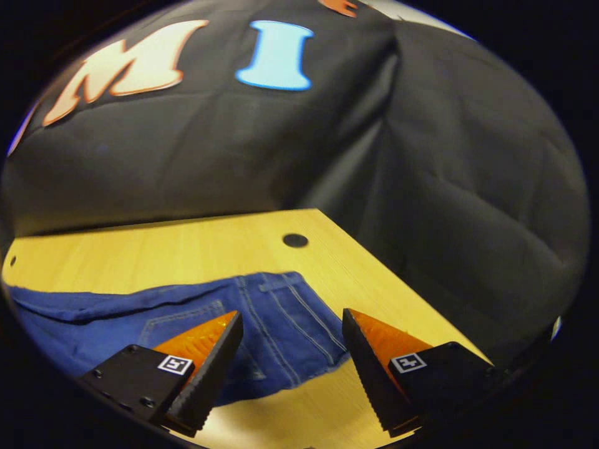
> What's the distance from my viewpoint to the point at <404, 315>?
About 271 millimetres.
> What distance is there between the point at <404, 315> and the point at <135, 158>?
About 557 millimetres.
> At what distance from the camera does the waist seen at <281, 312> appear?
About 243 millimetres.
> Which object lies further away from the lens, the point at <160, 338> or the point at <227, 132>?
The point at <227, 132>.
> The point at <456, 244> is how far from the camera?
About 485 millimetres.
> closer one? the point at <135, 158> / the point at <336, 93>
The point at <135, 158>.
